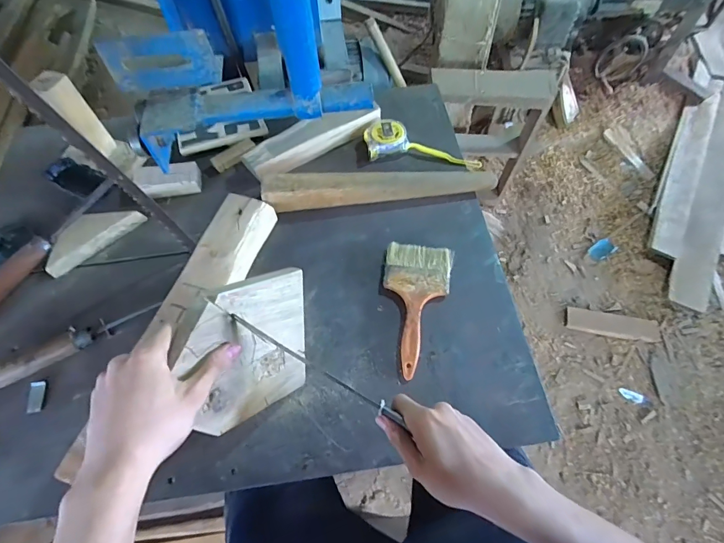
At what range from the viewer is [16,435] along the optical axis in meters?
0.462

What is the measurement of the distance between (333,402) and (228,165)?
42.9cm

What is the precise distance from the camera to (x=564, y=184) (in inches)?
63.73

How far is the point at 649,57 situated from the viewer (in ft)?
5.654

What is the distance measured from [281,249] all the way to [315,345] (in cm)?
15.6

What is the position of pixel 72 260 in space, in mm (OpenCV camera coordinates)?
(-413, -15, 548)

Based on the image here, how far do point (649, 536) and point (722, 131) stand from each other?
5.419ft

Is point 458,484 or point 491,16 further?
point 491,16

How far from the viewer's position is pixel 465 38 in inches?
44.30

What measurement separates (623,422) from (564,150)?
1117mm

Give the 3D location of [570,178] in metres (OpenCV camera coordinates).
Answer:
(0.882, -0.392, 1.630)

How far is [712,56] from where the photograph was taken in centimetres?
173.3

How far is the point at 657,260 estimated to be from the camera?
142.5cm

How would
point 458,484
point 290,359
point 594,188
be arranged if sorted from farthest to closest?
point 594,188
point 290,359
point 458,484

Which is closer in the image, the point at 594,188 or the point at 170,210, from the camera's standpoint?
the point at 170,210

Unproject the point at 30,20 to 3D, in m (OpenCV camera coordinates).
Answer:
(-1.383, -1.045, 1.605)

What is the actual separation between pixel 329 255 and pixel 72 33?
2.103 meters

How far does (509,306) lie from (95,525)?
477 millimetres

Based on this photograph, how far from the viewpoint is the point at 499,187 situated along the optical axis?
1.539m

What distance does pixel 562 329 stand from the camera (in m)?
1.310

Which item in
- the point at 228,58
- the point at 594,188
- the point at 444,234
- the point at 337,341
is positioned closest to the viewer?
the point at 337,341

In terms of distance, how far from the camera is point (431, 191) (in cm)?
58.7

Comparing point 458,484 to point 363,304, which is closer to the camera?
point 458,484
